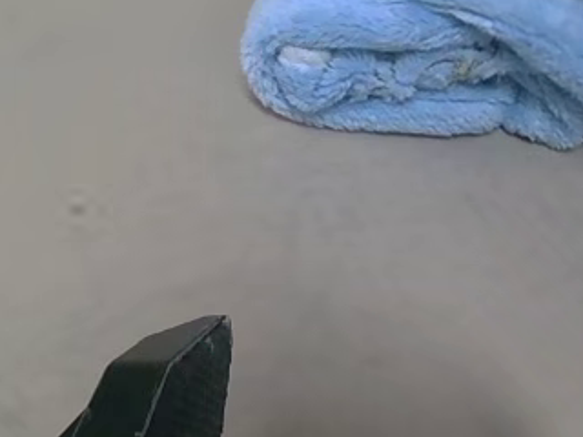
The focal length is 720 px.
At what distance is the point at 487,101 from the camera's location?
252mm

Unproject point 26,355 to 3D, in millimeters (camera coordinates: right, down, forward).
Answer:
(-67, 35, 186)

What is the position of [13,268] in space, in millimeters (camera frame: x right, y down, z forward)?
(-77, 14, 205)

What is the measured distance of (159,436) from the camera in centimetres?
7.3

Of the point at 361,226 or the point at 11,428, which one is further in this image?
the point at 361,226

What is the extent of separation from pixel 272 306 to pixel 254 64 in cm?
9.0

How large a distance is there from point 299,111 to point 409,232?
61 mm

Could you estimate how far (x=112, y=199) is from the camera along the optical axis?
0.23 meters

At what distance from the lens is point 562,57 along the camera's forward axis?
227mm

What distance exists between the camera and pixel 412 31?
229 millimetres

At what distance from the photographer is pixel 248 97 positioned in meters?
0.27

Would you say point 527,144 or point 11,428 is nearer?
point 11,428

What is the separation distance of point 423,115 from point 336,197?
1.88 inches

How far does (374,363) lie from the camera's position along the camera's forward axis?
18.8 cm

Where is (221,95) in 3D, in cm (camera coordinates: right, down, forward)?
(-2.5, -4.4, 26.7)

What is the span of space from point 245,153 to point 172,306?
6.7 cm

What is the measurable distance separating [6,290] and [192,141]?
0.262 feet

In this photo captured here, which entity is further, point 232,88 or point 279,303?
point 232,88

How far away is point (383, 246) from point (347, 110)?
0.06 m

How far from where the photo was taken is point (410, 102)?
9.90 inches

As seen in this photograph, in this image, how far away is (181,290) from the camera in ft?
0.67
